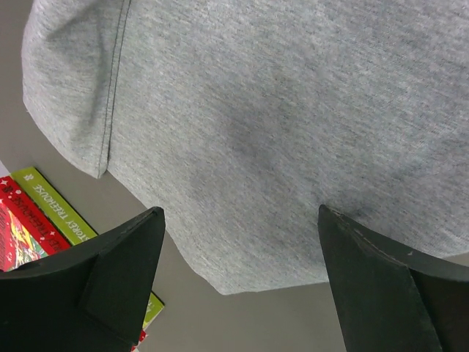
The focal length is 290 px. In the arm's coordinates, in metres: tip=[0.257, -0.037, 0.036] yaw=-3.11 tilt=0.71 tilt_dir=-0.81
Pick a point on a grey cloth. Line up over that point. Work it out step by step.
Grey cloth: at (242, 115)
Spot straight below the gripper: (257, 199)
Offset right in the picture ≈ -0.010 m
Offset up in the picture ≈ 0.046 m
Picture right, in the arm's axes = (cos(yaw), sin(yaw)) = (cos(-3.11), sin(-3.11)) = (-1.000, -0.032)
Picture up, in the arm's axes = (-sin(yaw), cos(yaw)) = (0.032, -1.000)
Move = offset right × picture right + offset up × picture up = -0.010 × (-1.000, -0.032) + 0.046 × (0.032, -1.000) = (0.011, -0.046) m
Target = tip + move = (0.257, -0.037) + (0.011, -0.046) = (0.268, -0.083) m
Distance to move = √(0.011² + (-0.046)²) = 0.047 m
Lined up to begin with (within 0.02 m)? 0.047 ≥ 0.02, so no
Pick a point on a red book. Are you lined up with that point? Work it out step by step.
Red book: at (22, 207)
Spot straight below the gripper: (257, 199)
Offset right in the picture ≈ -0.213 m
Offset up in the picture ≈ -0.042 m
Picture right, in the arm's axes = (cos(yaw), sin(yaw)) = (cos(-3.11), sin(-3.11)) = (-1.000, -0.032)
Picture up, in the arm's axes = (-sin(yaw), cos(yaw)) = (0.032, -1.000)
Move = offset right × picture right + offset up × picture up = -0.213 × (-1.000, -0.032) + (-0.042) × (0.032, -1.000) = (0.212, 0.049) m
Target = tip + move = (0.257, -0.037) + (0.212, 0.049) = (0.469, 0.012) m
Distance to move = √(0.212² + 0.049²) = 0.218 m
Lined up (within 0.02 m)? 0.218 ≥ 0.02, so no
